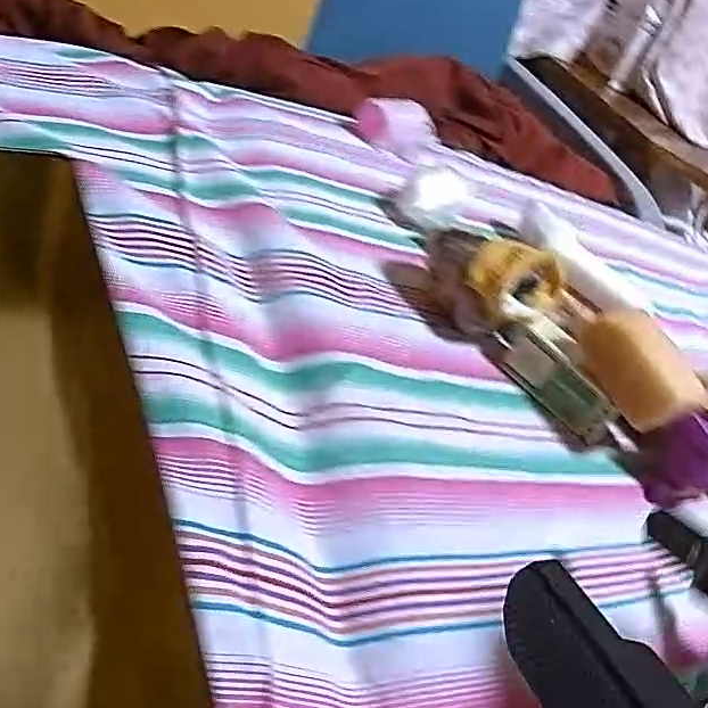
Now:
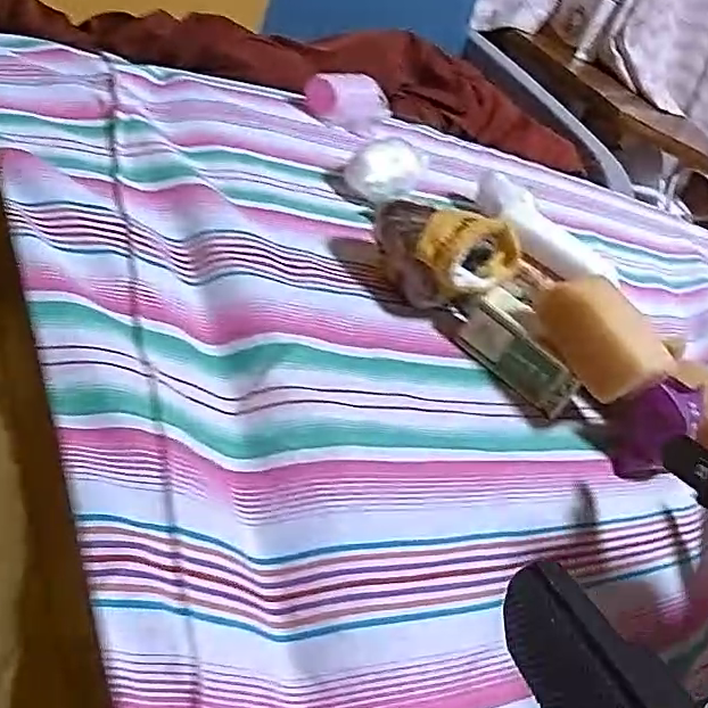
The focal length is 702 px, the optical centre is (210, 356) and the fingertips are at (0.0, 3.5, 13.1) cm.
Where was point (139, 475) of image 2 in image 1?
[213, 483]
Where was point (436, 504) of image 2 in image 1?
[483, 521]
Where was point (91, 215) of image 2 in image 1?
[159, 229]
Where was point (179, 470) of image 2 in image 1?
[250, 480]
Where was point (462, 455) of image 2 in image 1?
[507, 476]
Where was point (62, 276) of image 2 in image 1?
[131, 287]
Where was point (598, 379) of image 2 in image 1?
[634, 408]
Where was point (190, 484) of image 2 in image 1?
[260, 494]
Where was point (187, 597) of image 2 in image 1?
[258, 600]
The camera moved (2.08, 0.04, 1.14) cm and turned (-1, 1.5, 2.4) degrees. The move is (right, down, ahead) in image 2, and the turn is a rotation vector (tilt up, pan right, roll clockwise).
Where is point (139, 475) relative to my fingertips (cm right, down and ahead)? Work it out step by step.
In image 1: (213, 483)
Lens distortion: small
Without the rotation = (213, 483) rotated by (1, -1.5, -2.4) degrees = (200, 471)
Shift in x = 200 - 139 = 61 px
Pixels from centre = 200 - 210 = -10 px
Depth = (focal length · move right - pixels from centre · move ahead) / shift = (702 · 2.08 - (-10) · 1.14) / 61 = (1460.16 - (-11.4)) / 61 = 1471.56 / 61 = 24.1 cm
Right of the camera = (x - centre x) · depth / focal length = (139 - 210) · 24.1 / 702 = -2.4 cm
Down from the camera = (y - centre y) · depth / focal length = (475 - 356) · 24.1 / 702 = 4.1 cm
From the fingertips = (right, down, depth) - fingertips = (-2.4, 4.1, 24.1) - (0.0, 3.5, 13.1) = (-2.4, 0.6, 11.0) cm
Is that point where the fingertips would close? no
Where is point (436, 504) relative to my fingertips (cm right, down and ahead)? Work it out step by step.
In image 1: (483, 521)
Lens distortion: too large to triangulate
Depth by eye ≈ 27.4 cm
Right of the camera ≈ 9.3 cm
Down from the camera ≈ 6.1 cm
From the fingertips = (right, down, depth) - fingertips = (9.3, 6.1, 27.4) - (0.0, 3.5, 13.1) = (9.3, 2.6, 14.3) cm
Is that point where the fingertips would close? no
